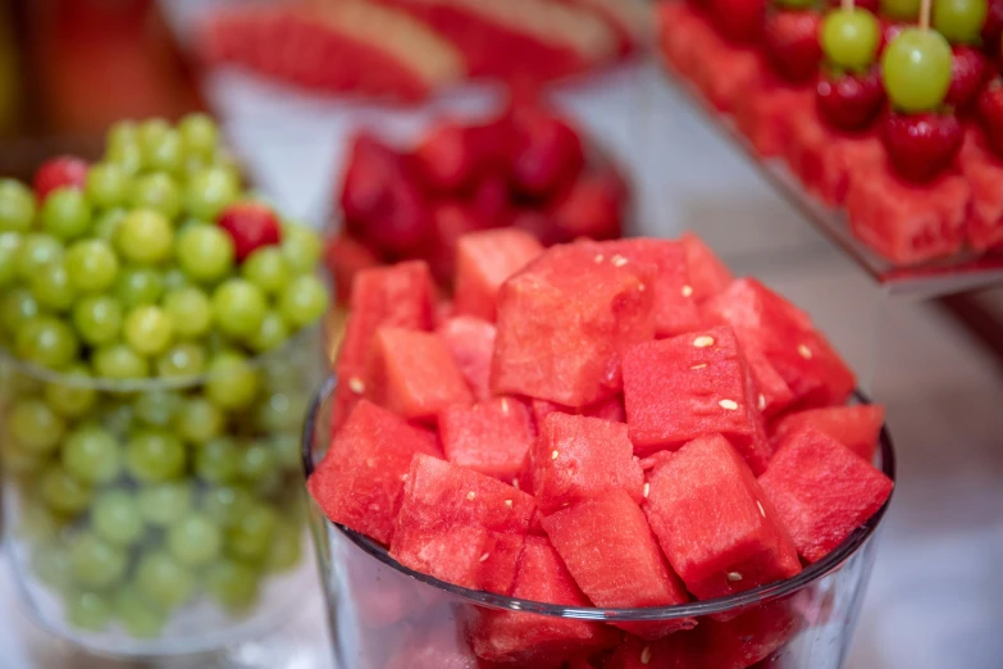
Q1. For a 4.2 centimeters opening, is the green grape @ (164, 581) narrow enough?
A1. yes

Q2. For a 1.6 centimeters opening, is the diced watermelon chunk @ (716, 522) narrow enough?
A2. no

Q3. For a 4 centimeters opening, is the red strawberry @ (921, 142) narrow enough?
A3. yes

Q4. Give me the depth of the red strawberry @ (921, 142). Give it in cm.
A4. 52.9 centimeters

